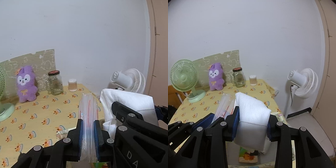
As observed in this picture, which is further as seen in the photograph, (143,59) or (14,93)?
(143,59)

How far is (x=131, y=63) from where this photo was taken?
90.1 cm

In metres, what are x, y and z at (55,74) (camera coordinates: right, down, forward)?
(-0.166, -0.054, 0.534)

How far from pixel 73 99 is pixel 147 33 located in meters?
1.102

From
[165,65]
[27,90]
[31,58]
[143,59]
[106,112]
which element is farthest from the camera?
[143,59]

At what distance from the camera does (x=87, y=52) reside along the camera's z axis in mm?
688

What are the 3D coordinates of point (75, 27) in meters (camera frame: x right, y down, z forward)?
(-0.060, -0.400, 0.592)

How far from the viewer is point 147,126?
6.0 cm

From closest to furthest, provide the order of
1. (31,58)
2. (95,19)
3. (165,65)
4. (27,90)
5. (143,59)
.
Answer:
1. (27,90)
2. (31,58)
3. (95,19)
4. (165,65)
5. (143,59)

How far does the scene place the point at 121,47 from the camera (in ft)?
2.601

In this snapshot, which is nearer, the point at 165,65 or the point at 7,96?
the point at 7,96

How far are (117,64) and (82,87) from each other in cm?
41.6

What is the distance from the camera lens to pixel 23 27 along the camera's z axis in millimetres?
448

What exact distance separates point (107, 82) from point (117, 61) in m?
0.222

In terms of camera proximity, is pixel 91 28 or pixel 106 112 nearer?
pixel 106 112

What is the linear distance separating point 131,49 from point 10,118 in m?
1.120

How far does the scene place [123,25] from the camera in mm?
717

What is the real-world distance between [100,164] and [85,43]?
697 mm

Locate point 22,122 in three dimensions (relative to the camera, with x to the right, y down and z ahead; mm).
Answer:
(-287, 163, 349)

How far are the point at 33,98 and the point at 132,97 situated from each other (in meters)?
0.557

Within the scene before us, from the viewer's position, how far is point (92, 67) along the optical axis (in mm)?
747

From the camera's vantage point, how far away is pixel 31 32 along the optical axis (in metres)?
0.485

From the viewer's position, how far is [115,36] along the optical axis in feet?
2.384
